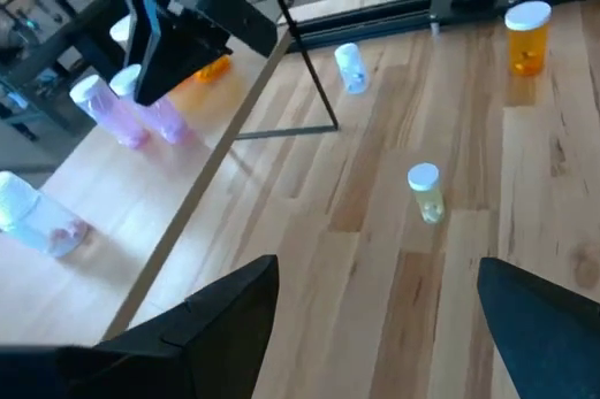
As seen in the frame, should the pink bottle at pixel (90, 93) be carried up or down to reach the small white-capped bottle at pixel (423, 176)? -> down
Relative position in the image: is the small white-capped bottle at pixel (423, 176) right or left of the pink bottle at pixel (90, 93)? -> right
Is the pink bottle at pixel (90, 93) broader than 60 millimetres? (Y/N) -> N
